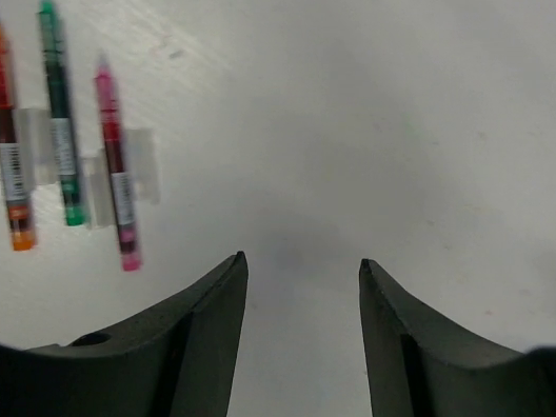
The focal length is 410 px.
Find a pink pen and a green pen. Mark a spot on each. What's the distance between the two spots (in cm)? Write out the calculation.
Pink pen: at (106, 94), depth ≈ 22.2 cm
Green pen: at (48, 17), depth ≈ 20.7 cm
Difference in the image plane ≈ 4.1 cm
Depth difference = 22.2 - 20.7 = 1.5 cm
Distance = sqrt(difference in the image plane^2 + depth difference^2) = sqrt(4.1^2 + 1.5^2) = 4.4 cm
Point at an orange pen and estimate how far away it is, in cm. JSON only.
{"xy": [18, 203], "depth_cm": 21.7}
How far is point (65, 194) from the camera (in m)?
0.224
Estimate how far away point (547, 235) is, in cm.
35.0
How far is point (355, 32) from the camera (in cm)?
26.2
